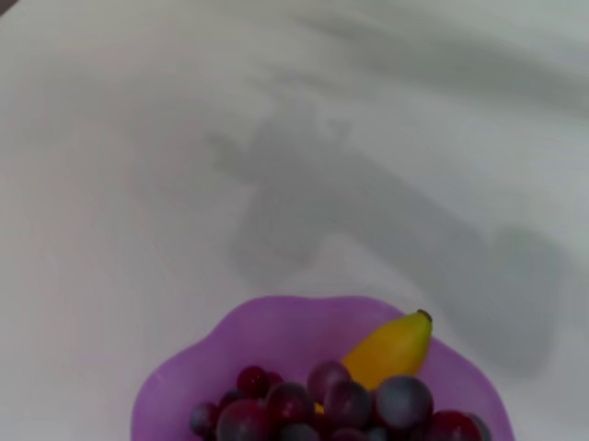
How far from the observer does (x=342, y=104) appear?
449 millimetres

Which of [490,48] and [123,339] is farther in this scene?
[490,48]

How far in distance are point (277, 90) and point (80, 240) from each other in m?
0.19

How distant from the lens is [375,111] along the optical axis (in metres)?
0.45

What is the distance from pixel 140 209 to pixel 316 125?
0.15 meters

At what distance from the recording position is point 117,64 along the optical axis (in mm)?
462

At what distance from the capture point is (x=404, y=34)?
491mm

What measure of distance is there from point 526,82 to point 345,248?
22.1 centimetres

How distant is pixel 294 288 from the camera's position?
36.6 cm

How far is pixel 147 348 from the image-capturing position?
13.53 inches

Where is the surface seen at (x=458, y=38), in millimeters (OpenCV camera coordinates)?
(148, -161, 490)

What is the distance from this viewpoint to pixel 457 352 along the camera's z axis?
0.35 m

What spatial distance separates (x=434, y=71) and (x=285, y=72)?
124mm

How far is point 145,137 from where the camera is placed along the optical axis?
425mm

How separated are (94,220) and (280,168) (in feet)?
0.45

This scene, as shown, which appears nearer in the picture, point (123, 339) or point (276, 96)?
point (123, 339)

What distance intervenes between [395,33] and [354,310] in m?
0.27

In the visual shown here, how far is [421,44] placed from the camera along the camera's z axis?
48.5cm

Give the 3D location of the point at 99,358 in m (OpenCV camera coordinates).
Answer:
(-0.113, 0.082, 0.340)

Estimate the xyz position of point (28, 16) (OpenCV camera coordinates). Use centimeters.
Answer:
(-22.4, -17.9, 48.7)

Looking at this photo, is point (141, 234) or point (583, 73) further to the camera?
point (583, 73)
